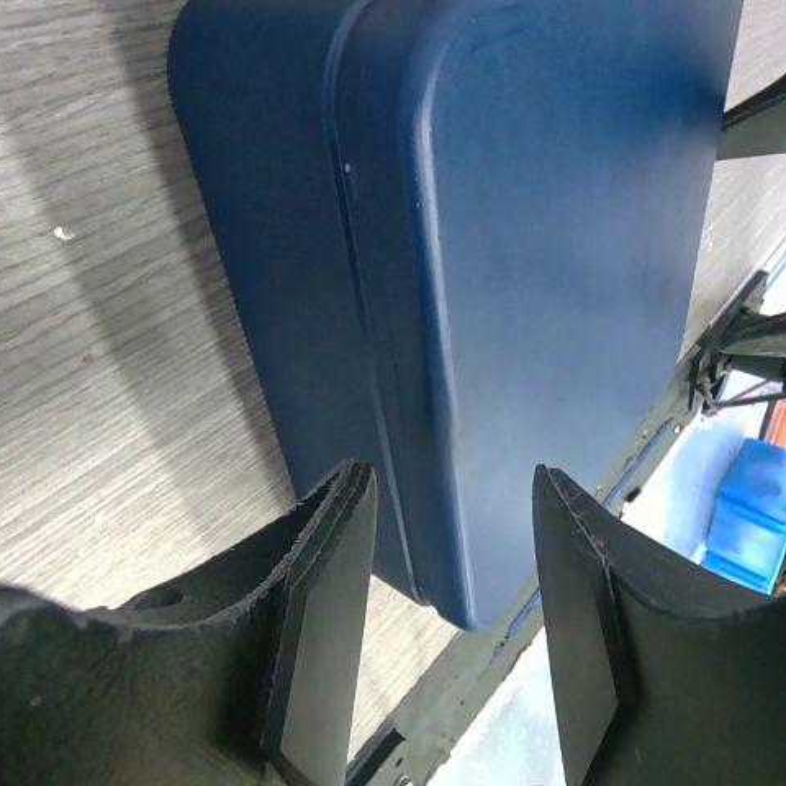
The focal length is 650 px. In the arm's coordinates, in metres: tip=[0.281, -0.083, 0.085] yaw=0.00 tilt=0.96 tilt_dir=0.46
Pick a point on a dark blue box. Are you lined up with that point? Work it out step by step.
Dark blue box: pixel (531, 246)
Where the gripper would land if lowered straight down: (357, 431)
Offset right in the image: about 0.039 m
Offset up in the image: about 0.044 m
Image right, in the arm's axes = (cos(yaw), sin(yaw)) = (cos(0.00), sin(0.00)) = (1.000, 0.000)
Image up, in the arm's axes = (-sin(yaw), cos(yaw)) = (0.000, 1.000)
Move = offset right * image right + offset up * image up = 0.039 * (1.000, 0.000) + 0.044 * (0.000, 1.000) = (0.039, 0.044) m
Target = tip + move = (0.281, -0.083) + (0.039, 0.044) = (0.320, -0.039) m
Distance to move = sqrt(0.039^2 + 0.044^2) = 0.059 m
Lined up (within 0.02 m)? 0.059 >= 0.02, so no
